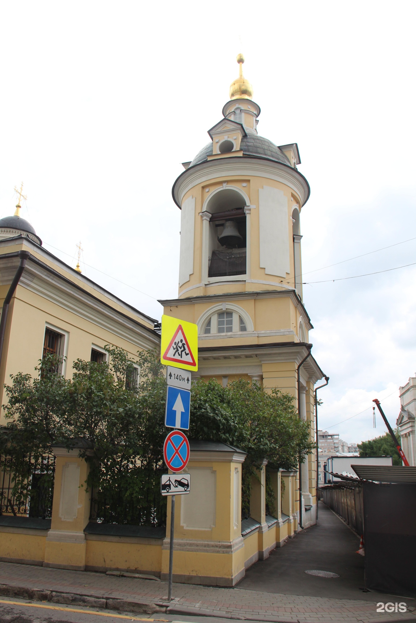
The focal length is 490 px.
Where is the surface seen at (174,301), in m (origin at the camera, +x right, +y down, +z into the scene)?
(-1.46, -0.44, 21.66)

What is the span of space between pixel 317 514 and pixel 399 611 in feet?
59.4

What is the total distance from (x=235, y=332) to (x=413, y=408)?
58895 millimetres

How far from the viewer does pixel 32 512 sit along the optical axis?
397 inches

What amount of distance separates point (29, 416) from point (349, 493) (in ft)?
54.8

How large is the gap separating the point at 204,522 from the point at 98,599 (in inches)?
85.6

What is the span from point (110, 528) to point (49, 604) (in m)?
1.94

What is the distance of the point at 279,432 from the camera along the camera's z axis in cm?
1225

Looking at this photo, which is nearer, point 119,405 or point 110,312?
point 119,405

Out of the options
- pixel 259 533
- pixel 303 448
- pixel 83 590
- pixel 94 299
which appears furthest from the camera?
pixel 94 299

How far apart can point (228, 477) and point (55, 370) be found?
7.18 metres

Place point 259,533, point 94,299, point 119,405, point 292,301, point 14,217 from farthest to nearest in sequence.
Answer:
point 14,217, point 292,301, point 94,299, point 259,533, point 119,405

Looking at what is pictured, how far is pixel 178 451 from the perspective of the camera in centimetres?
765

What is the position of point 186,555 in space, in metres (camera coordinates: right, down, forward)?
(-0.37, 4.22, 8.49)

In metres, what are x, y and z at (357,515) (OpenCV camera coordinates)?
(5.53, 7.56, 18.16)

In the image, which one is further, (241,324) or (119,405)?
(241,324)

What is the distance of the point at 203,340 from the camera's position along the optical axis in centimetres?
2036

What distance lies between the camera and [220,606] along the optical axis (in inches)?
286

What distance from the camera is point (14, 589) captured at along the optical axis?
25.1 ft

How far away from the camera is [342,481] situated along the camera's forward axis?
23.2 m

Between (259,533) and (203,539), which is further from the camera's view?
(259,533)

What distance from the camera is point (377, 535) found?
869cm

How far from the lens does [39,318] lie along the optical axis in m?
13.7
